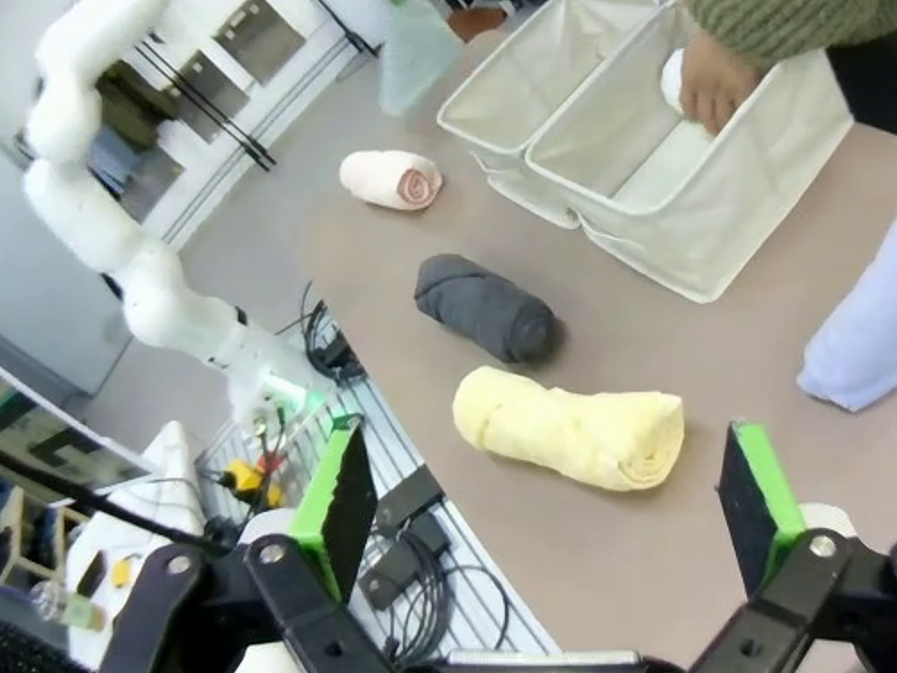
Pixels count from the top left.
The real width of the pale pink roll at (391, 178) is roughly 9 centimeters.
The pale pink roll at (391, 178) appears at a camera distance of 97 centimeters.
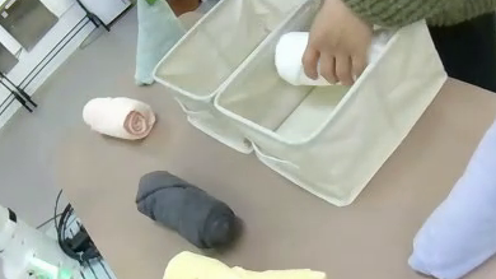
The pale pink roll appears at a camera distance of 98 centimeters.
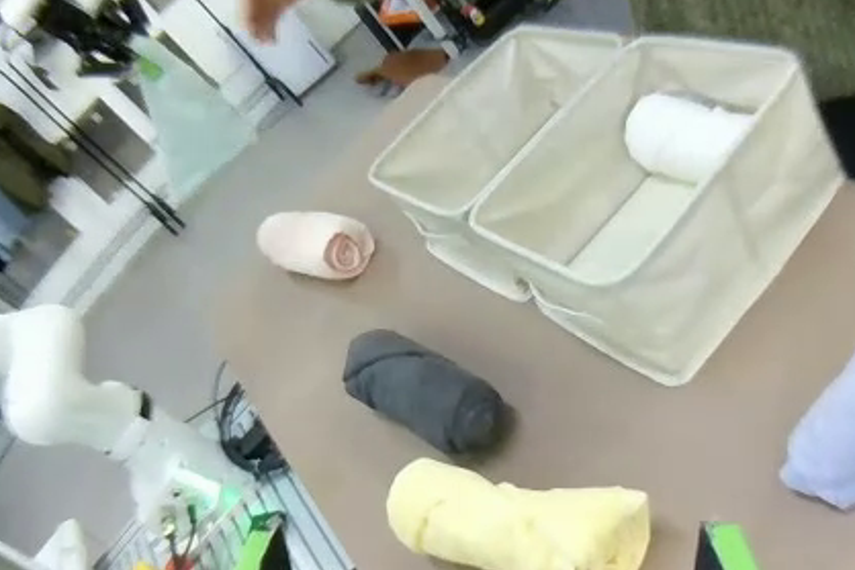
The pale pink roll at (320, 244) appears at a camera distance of 97 centimeters.
